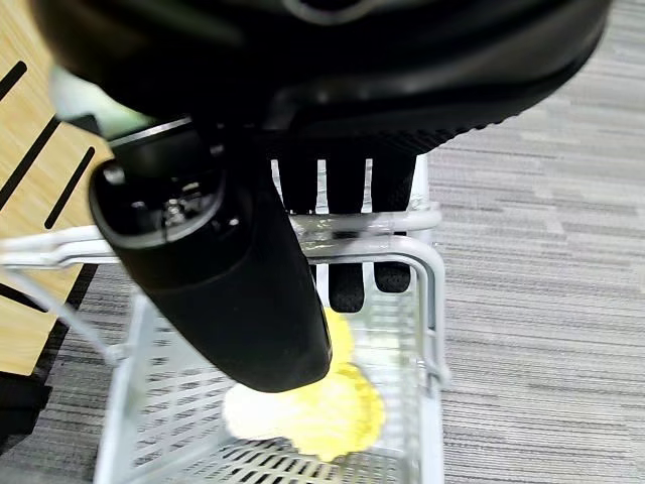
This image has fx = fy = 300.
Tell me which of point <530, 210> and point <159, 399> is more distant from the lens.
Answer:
point <530, 210>
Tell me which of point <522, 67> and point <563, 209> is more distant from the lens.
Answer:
point <563, 209>
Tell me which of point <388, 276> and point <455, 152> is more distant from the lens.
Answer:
point <455, 152>
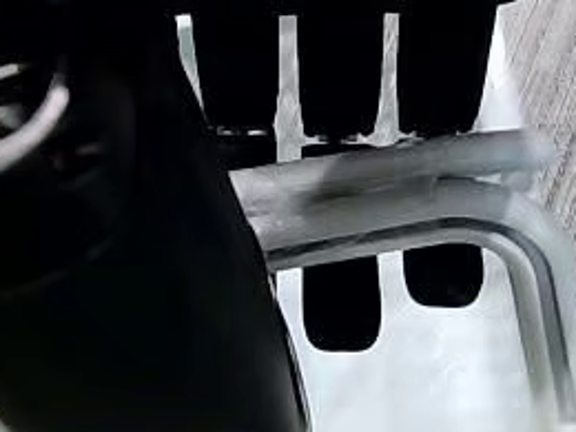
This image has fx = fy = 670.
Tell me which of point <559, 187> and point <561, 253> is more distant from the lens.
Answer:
point <559, 187>
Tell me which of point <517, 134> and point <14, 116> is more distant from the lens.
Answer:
point <517, 134>
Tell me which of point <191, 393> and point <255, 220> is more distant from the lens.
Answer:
point <255, 220>
